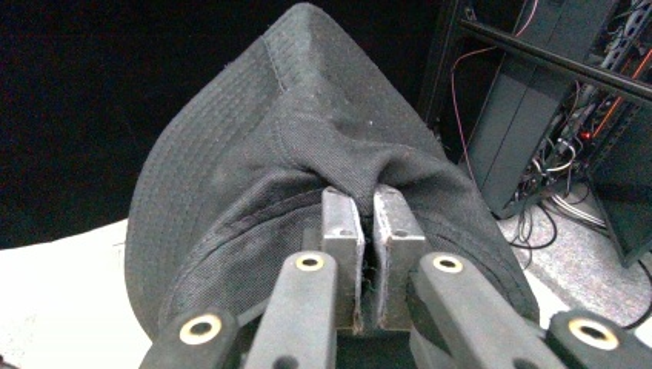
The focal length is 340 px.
does the spot at pixel (575, 59) exceed 200 cm in distance from the camera
Format: JSON
Answer:
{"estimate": false}
Let me know the depth of the spot at pixel (520, 243). (Unit: centimeters) Format: JSON
Answer:
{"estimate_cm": 141}
I need to know: is the spot at pixel (626, 282) nearer the camera than the spot at pixel (562, 48) is? Format: JSON
Answer:
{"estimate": false}
What's the distance to the spot at pixel (482, 117) from the camera position (centimeters)? Format: JSON
Answer:
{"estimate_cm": 135}
